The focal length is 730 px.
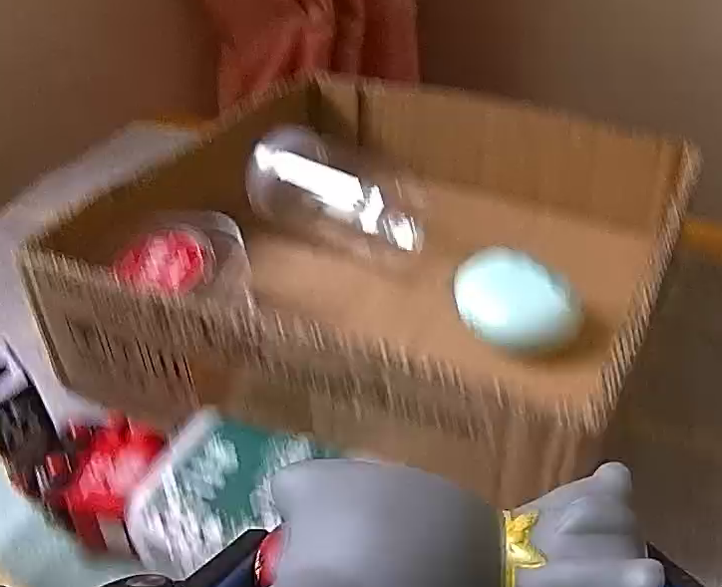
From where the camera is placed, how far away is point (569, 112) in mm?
980

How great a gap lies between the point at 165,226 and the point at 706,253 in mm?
316

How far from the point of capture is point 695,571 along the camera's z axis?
248 millimetres

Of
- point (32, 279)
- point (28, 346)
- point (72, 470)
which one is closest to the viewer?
point (72, 470)

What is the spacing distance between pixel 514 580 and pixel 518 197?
367 mm

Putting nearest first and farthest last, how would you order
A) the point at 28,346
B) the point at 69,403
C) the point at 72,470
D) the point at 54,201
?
the point at 72,470 < the point at 69,403 < the point at 28,346 < the point at 54,201

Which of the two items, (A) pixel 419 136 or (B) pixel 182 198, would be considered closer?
(B) pixel 182 198

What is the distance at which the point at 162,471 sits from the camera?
0.254m

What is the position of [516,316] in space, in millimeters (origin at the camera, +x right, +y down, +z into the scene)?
(67, 10, 317)

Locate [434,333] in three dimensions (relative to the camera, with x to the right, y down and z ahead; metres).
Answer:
(0.034, 0.019, 0.345)

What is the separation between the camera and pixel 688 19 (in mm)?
819

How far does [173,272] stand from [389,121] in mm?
203

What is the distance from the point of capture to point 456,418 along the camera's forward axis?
230mm

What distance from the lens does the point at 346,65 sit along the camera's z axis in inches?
32.20

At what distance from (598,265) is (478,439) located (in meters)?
0.201

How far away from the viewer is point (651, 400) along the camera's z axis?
1.065 feet

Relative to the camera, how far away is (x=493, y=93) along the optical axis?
3.382ft

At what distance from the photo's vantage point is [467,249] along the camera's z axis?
0.412 meters

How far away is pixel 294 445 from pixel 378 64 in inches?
26.82

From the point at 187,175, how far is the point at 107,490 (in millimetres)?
193

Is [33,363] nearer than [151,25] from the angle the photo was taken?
Yes

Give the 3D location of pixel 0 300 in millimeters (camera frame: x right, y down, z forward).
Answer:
(-218, -1, 411)

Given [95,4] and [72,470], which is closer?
[72,470]
